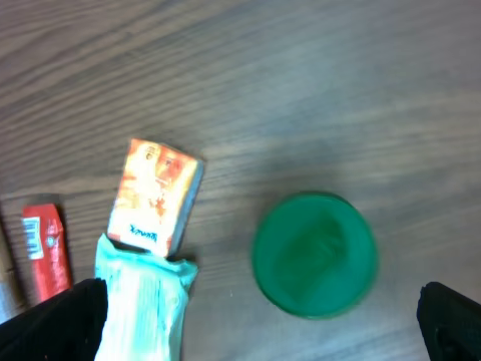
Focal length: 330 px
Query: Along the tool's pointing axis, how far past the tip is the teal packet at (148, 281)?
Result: Approx. 110 millimetres.
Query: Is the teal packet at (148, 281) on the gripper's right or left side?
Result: Hmm, left.
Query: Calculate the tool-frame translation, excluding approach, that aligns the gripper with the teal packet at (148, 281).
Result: It's 84 millimetres left and 93 millimetres down.
